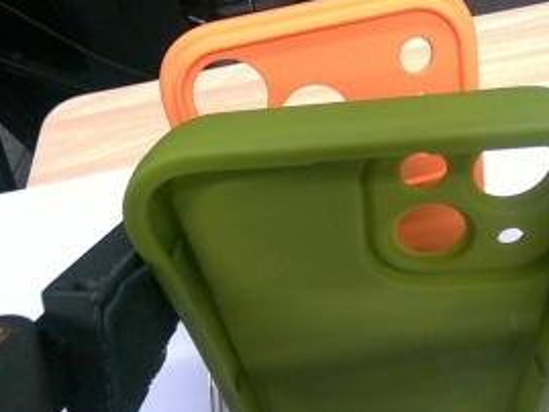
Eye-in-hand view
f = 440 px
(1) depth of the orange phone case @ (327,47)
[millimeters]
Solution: That's 99 mm.
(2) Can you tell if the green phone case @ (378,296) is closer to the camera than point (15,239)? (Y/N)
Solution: Y
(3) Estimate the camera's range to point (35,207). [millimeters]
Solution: 274 mm or so.
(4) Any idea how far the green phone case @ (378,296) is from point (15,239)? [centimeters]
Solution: They're about 24.4 cm apart.
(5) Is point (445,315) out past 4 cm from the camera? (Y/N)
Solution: Y
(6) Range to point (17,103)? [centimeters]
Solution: I'd estimate 113.4 cm.
